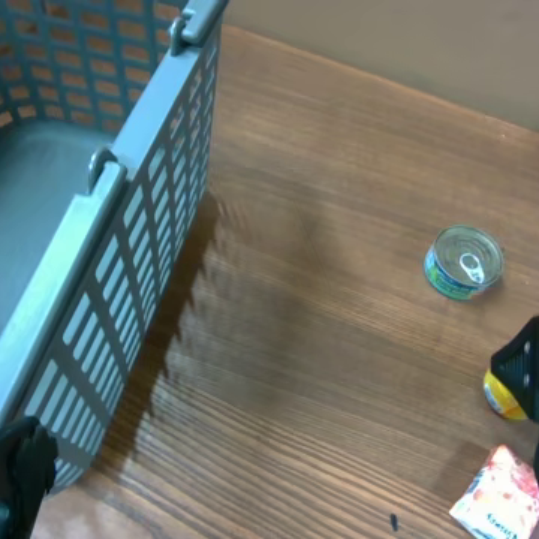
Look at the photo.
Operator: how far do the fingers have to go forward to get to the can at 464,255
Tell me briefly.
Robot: About 39 cm along the axis.
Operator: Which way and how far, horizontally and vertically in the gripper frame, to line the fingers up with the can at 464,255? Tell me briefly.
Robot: Shift 18 cm to the right and 14 cm down.
